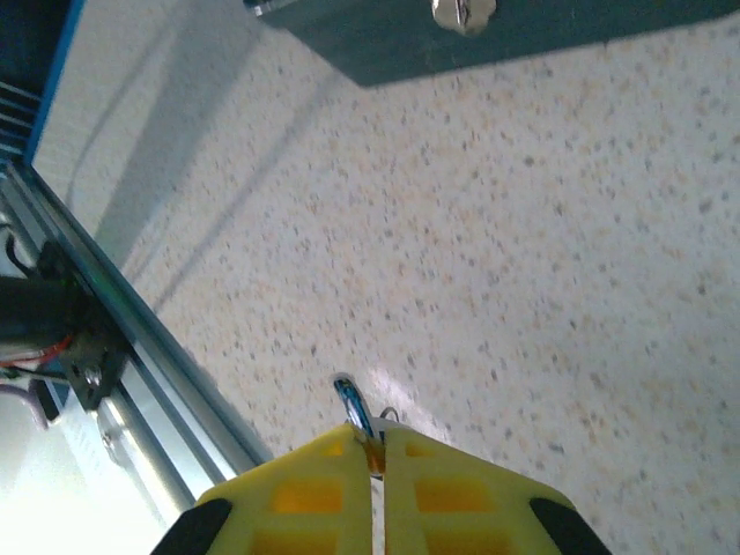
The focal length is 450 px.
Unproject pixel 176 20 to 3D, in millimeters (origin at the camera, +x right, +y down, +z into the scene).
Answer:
(-161, -216, 370)

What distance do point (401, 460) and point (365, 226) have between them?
16.3 centimetres

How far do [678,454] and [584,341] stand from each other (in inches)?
1.74

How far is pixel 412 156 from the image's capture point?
0.216 metres

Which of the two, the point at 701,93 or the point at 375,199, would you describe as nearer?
the point at 701,93

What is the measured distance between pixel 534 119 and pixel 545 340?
89mm

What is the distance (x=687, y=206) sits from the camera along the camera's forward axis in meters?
0.149

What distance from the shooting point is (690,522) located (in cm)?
13.9

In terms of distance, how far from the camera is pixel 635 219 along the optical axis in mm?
157

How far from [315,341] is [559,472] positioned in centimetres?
12.9

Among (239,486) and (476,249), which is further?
(476,249)

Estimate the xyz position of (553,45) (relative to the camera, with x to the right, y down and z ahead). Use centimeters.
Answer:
(7.1, -9.2, 17.5)

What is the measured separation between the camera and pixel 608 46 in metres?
0.169

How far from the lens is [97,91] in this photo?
44.7cm

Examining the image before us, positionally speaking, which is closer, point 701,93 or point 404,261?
point 701,93

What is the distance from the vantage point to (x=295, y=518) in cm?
5.9

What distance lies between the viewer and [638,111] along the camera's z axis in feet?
0.527
